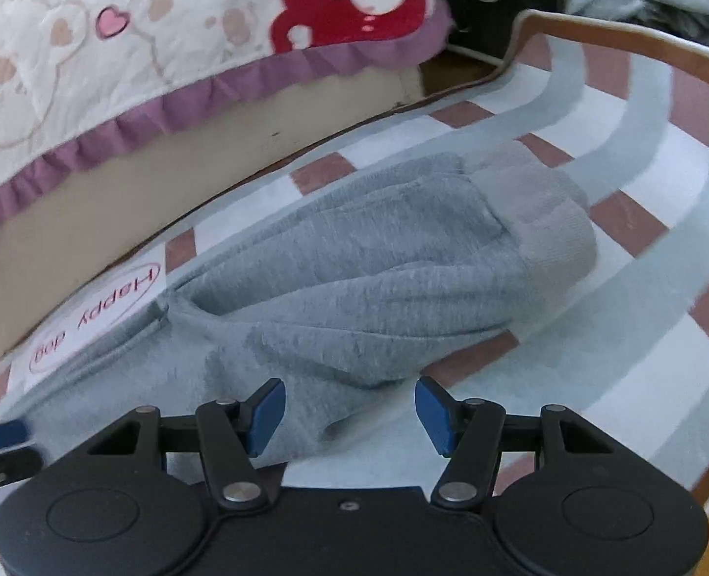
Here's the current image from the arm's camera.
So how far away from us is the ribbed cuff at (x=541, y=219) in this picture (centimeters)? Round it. Around 18 centimeters.
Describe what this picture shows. A black gripper with blue-tipped fingers is held over a grey piece of clothing lying on a checked and striped cloth, with a purple-ruffled fabric at the upper left.
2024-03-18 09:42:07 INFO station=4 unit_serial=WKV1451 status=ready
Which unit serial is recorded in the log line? The unit serial is WKV1451.
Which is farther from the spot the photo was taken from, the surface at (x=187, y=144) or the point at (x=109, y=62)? The surface at (x=187, y=144).
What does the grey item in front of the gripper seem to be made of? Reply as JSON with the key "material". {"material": "soft knit fabric"}
